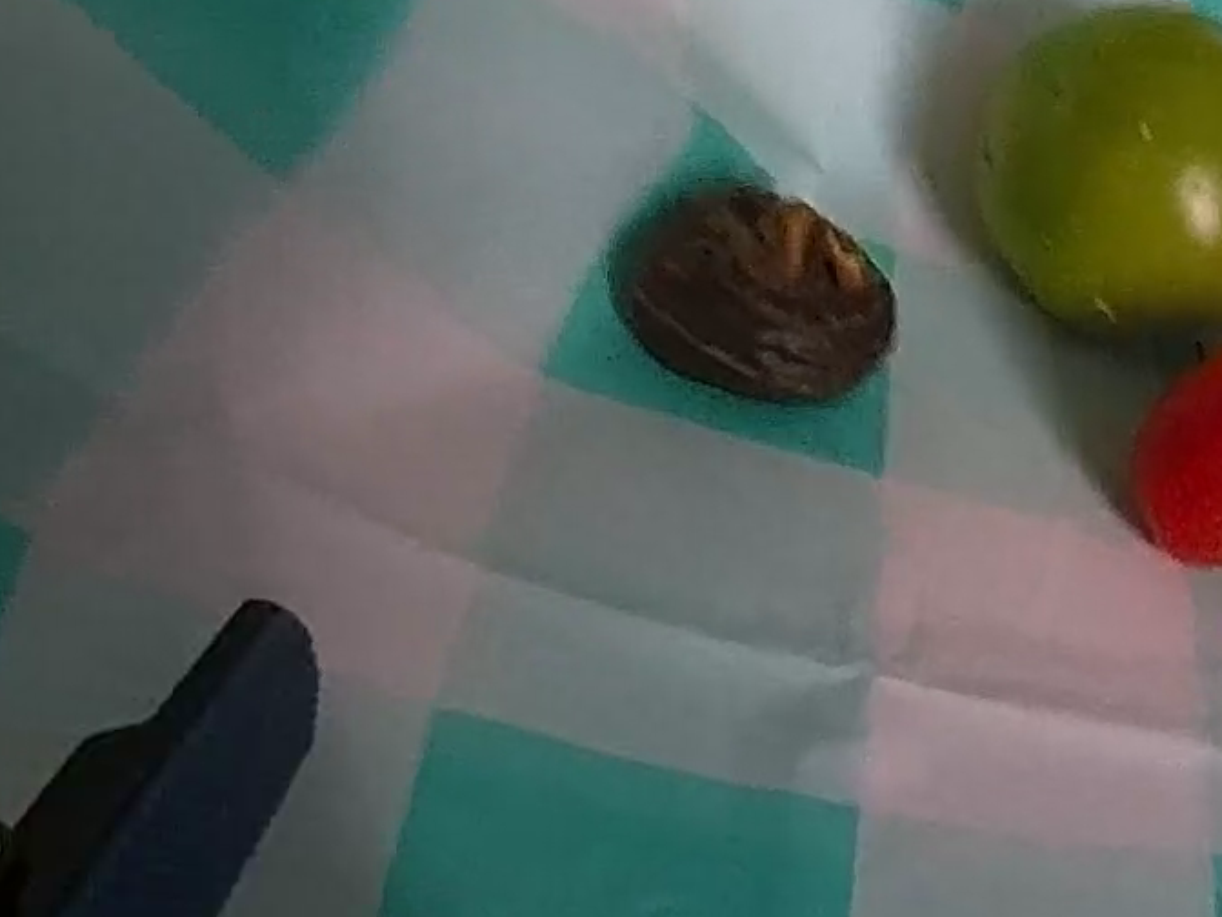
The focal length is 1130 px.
Q1. Which side of the bigger green fruit seen at 1131,162, left or right from the camera's view, is nearer to the dark brown fruit seen at 748,293 for a hand to reach in? Return JSON.
A1. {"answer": "left"}

Q2. To drag the bigger green fruit seen at 1131,162 away from the dark brown fruit seen at 748,293, should I pull it rightward in the picture? Return JSON.
A2. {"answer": "yes"}

